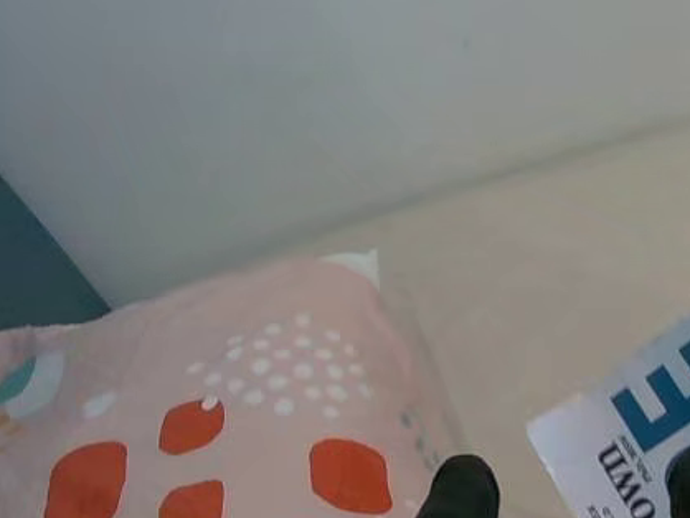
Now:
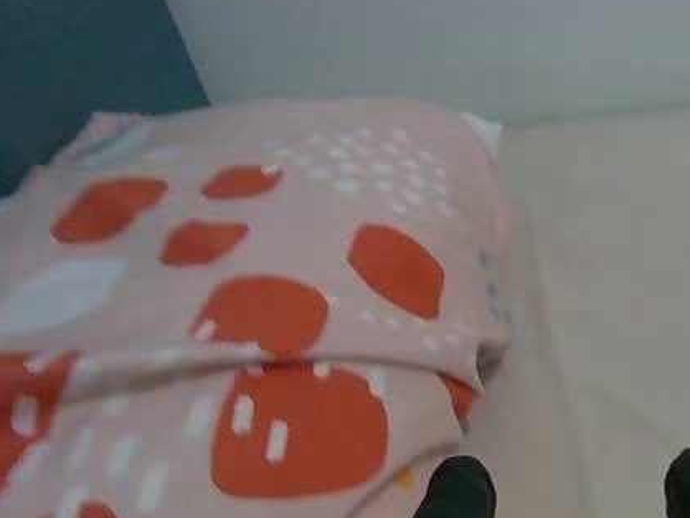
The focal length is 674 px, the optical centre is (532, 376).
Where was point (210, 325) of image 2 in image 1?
out of view
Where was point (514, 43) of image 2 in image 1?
[359, 144]
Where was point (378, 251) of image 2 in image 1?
[333, 469]
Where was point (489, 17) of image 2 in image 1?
[330, 126]
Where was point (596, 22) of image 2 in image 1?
[431, 113]
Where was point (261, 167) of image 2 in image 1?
[201, 403]
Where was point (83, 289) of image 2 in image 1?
out of view
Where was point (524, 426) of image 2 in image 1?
out of view
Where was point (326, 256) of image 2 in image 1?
[295, 493]
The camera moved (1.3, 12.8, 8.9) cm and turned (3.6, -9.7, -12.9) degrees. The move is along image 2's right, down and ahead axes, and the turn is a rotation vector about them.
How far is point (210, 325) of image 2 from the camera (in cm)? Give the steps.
In image 1: out of view, so can't triangulate
Depth by eye ≈ 27.0 cm
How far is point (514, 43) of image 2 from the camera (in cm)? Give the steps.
In image 1: (359, 144)
Lens distortion: small
With the camera's turn undone = (359, 144) rotated by (-3.6, 9.7, 12.9) degrees = (527, 176)
Parallax in y = 176 - 43 = 133 px
Pixels from centre = 176 - 376 = -200 px
Depth = (focal length × move down - pixels from centre × move ahead) / parallax = (674 × 12.8 - (-200) × 8.9) / 133 = (8627.2 - (-1780)) / 133 = 10407.2 / 133 = 78.2 cm
